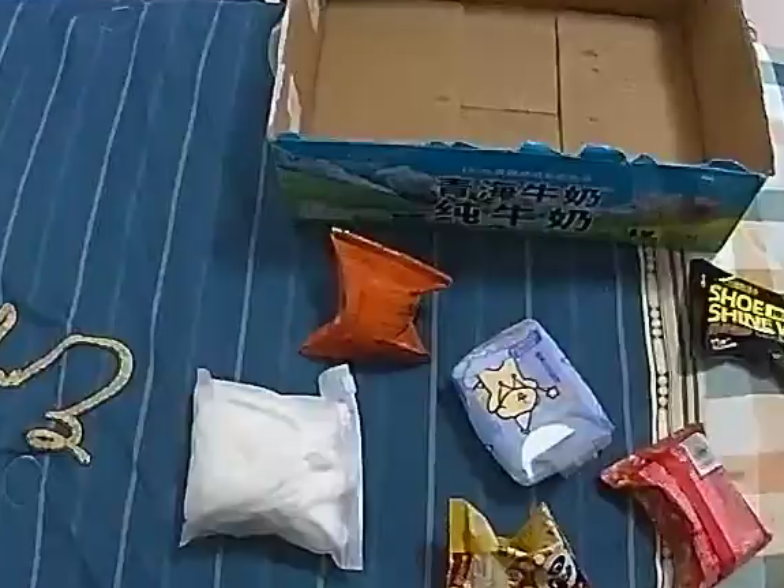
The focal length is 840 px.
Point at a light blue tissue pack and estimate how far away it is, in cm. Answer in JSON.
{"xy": [532, 401], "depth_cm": 51.7}
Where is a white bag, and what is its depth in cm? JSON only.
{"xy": [273, 469], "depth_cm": 48.5}
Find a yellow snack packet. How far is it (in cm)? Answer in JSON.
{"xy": [511, 569], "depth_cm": 47.5}
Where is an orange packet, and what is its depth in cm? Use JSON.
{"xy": [371, 299], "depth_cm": 53.1}
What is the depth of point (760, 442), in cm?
53.8
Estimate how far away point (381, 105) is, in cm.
62.8
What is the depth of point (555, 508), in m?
0.526
